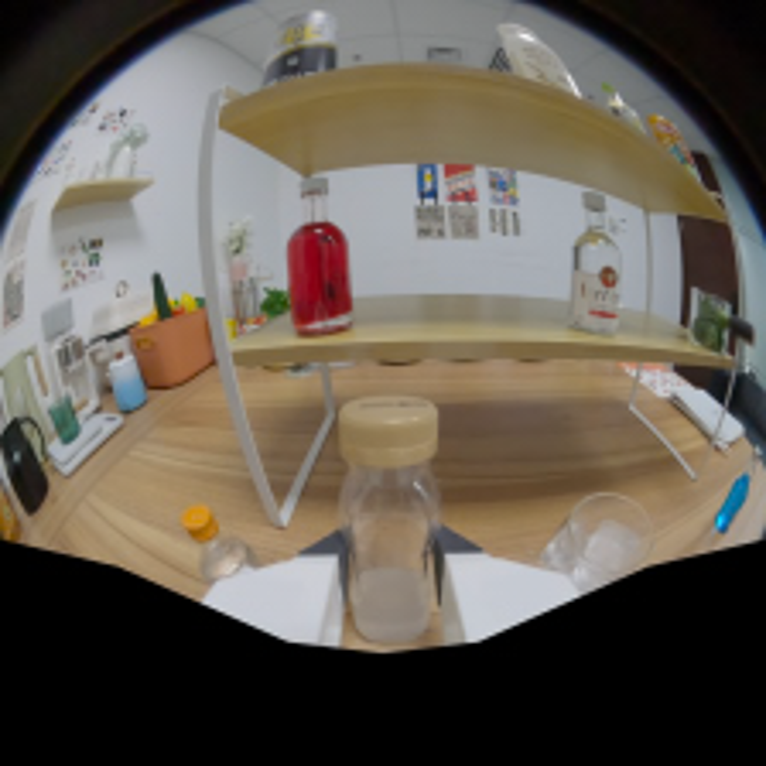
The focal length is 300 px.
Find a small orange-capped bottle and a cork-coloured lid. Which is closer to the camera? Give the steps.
Small orange-capped bottle: pixel (220, 555), depth ≈ 12.2 cm
Cork-coloured lid: pixel (374, 432), depth ≈ 9.2 cm
Depths: 9.2 < 12.2
Closer to the camera: cork-coloured lid
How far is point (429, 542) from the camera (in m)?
0.103
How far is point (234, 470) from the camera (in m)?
0.302
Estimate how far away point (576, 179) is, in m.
0.227
